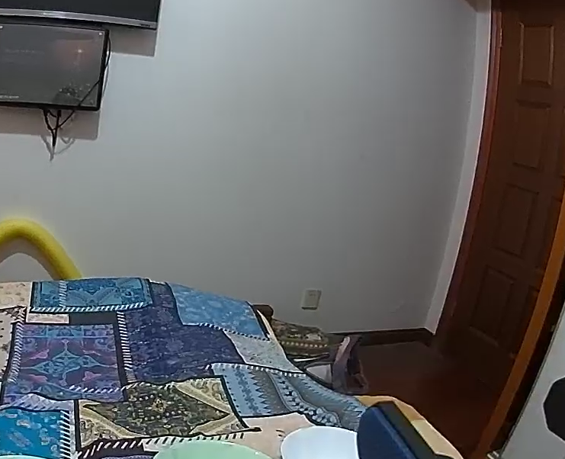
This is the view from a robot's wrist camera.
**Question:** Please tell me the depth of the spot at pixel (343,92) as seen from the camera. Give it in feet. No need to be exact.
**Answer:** 6

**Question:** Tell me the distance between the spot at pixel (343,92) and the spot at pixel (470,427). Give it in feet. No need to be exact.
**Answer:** 5

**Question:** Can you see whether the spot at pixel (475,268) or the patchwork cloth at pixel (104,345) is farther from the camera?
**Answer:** spot at pixel (475,268)

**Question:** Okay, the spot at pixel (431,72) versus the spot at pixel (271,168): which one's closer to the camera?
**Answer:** spot at pixel (271,168)

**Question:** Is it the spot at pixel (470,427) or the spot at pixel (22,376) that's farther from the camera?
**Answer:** spot at pixel (470,427)

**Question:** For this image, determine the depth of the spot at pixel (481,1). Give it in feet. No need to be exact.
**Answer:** 7

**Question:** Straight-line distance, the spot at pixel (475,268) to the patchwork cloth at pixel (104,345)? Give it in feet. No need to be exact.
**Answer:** 7

